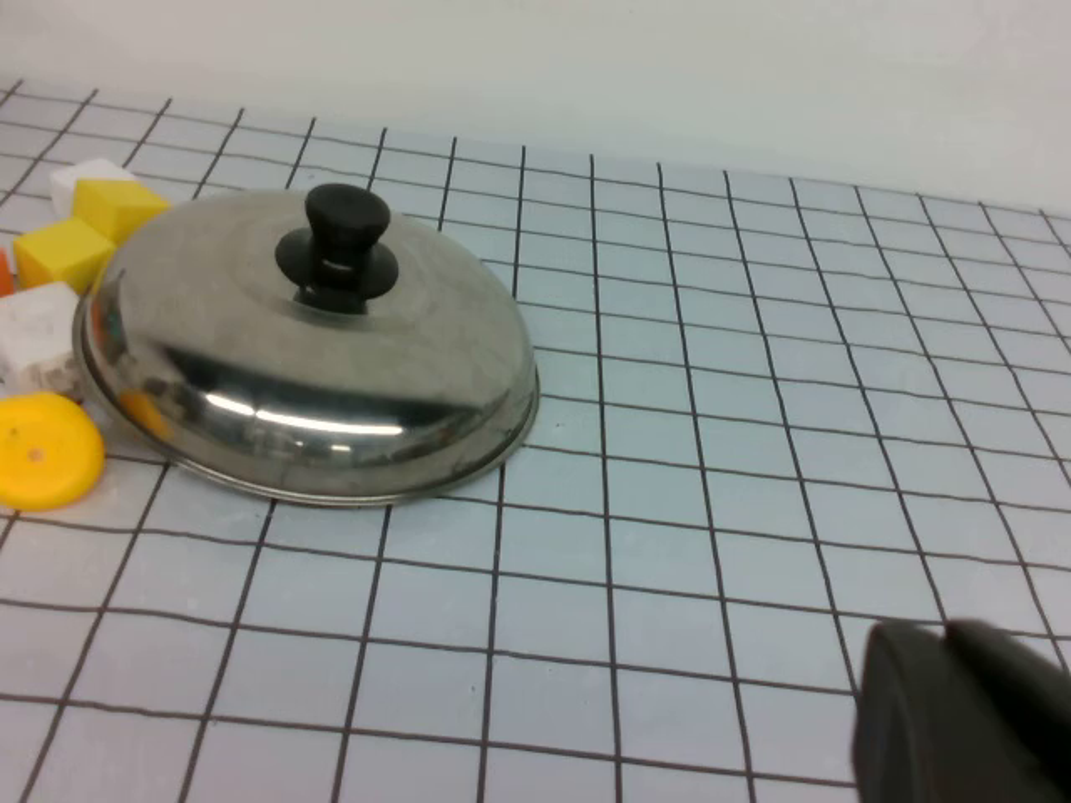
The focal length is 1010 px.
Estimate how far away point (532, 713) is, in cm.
38.3
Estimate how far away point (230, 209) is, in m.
0.49
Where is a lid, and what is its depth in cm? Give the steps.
Location: (310, 345)
Opposite edges: (82, 370), (526, 328)
Size in pixels = sqrt((526 - 82)**2 + (370 - 328)**2) = 446 px
True size ~ 20.5 cm
Distance = focal length * true size / size in pixels = 1010 * 20.5 / 446 = 46.4 cm
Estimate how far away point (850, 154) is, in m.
0.75
